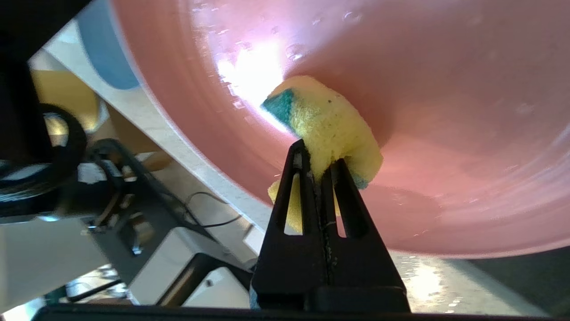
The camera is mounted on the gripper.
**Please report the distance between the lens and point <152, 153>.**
The depth is 60.3in.

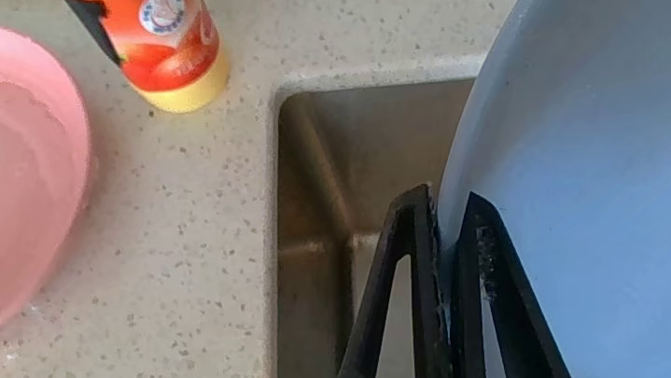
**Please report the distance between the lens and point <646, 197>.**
The depth is 6.8in.

